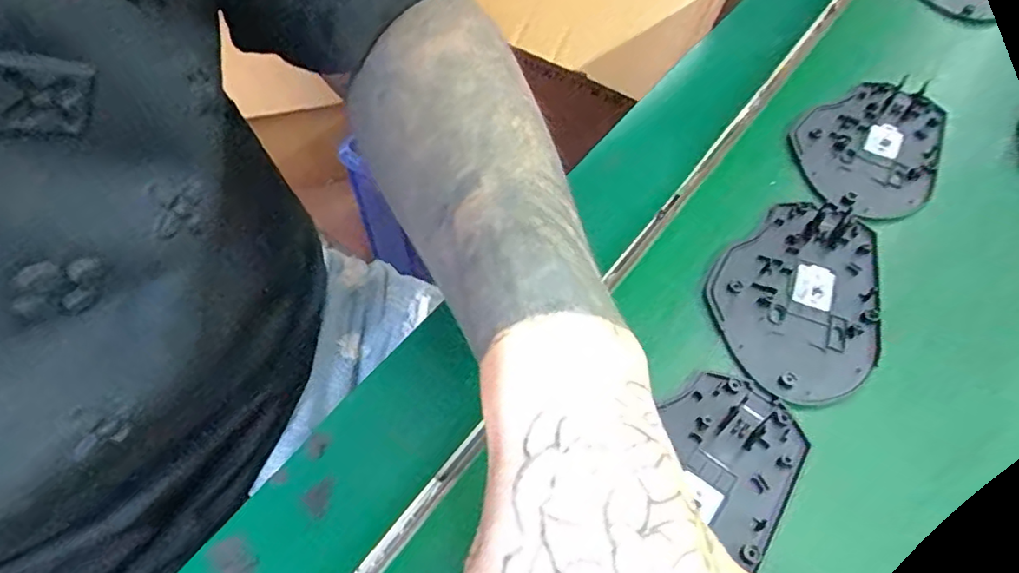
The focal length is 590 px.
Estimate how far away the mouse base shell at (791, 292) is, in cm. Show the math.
Endpoints: (794, 202), (795, 405)
Real span ≈ 9.6 cm
Span in pixels = √((795 − 794)² + (405 − 202)²) = 203 px
Distance = focal length × real span ÷ span in pixels = 590 × 9.6 ÷ 203 = 27.9 cm
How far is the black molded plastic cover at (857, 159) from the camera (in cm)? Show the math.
Endpoints: (788, 137), (944, 137)
Real span ≈ 8.8 cm
Span in pixels = 944 − 788 = 156 px
Distance = focal length × real span ÷ span in pixels = 590 × 8.8 ÷ 156 = 33.3 cm
